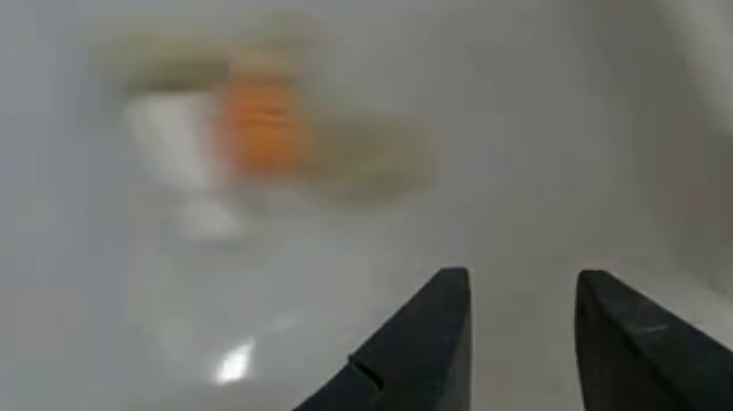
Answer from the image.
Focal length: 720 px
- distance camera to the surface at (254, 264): 172mm.
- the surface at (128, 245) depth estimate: 174mm.
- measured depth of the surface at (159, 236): 174mm.
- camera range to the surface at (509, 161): 175mm.
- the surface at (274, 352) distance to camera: 167mm.
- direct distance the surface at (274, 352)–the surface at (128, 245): 42mm.
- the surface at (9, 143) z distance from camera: 180mm.
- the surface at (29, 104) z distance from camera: 182mm.
